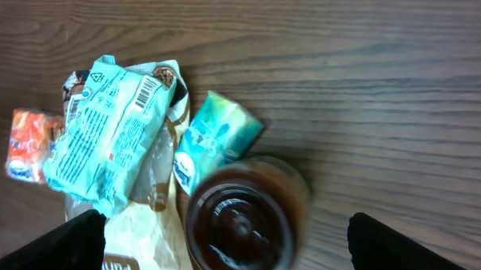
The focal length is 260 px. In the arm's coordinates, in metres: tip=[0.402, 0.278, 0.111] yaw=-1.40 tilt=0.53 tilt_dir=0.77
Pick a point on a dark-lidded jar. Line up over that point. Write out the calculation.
Dark-lidded jar: at (239, 219)
Spot straight below the gripper: (254, 201)
Error right in the picture ≈ -0.008 m
Error up in the picture ≈ -0.010 m
Picture right, in the arm's axes = (cos(yaw), sin(yaw)) = (cos(-1.40), sin(-1.40)) = (0.170, -0.985)
Picture up, in the arm's axes = (-sin(yaw), cos(yaw)) = (0.985, 0.170)
Move = error right * picture right + error up * picture up = -0.008 * (0.170, -0.985) + (-0.010) * (0.985, 0.170) = (-0.011, 0.006) m
Target = tip + move = (0.402, 0.278) + (-0.011, 0.006) = (0.391, 0.284) m
Length of the move = sqrt((-0.011)^2 + 0.006^2) = 0.013 m
Lined up already (within 0.02 m)? 0.013 < 0.02, so yes
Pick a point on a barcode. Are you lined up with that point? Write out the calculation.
Barcode: at (146, 93)
Spot straight below the gripper: (254, 201)
Error right in the picture ≈ -0.099 m
Error up in the picture ≈ 0.064 m
Picture right, in the arm's axes = (cos(yaw), sin(yaw)) = (cos(-1.40), sin(-1.40)) = (0.170, -0.985)
Picture up, in the arm's axes = (-sin(yaw), cos(yaw)) = (0.985, 0.170)
Move = error right * picture right + error up * picture up = -0.099 * (0.170, -0.985) + 0.064 * (0.985, 0.170) = (0.046, 0.108) m
Target = tip + move = (0.402, 0.278) + (0.046, 0.108) = (0.448, 0.386) m
Length of the move = sqrt(0.046^2 + 0.108^2) = 0.117 m
Lined up (within 0.02 m)? 0.117 >= 0.02, so no
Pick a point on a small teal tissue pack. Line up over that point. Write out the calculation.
Small teal tissue pack: at (215, 139)
Spot straight below the gripper: (254, 201)
Error right in the picture ≈ -0.040 m
Error up in the picture ≈ 0.028 m
Picture right, in the arm's axes = (cos(yaw), sin(yaw)) = (cos(-1.40), sin(-1.40)) = (0.170, -0.985)
Picture up, in the arm's axes = (-sin(yaw), cos(yaw)) = (0.985, 0.170)
Move = error right * picture right + error up * picture up = -0.040 * (0.170, -0.985) + 0.028 * (0.985, 0.170) = (0.021, 0.044) m
Target = tip + move = (0.402, 0.278) + (0.021, 0.044) = (0.423, 0.322) m
Length of the move = sqrt(0.021^2 + 0.044^2) = 0.049 m
Lined up already (within 0.02 m)? 0.049 >= 0.02, so no
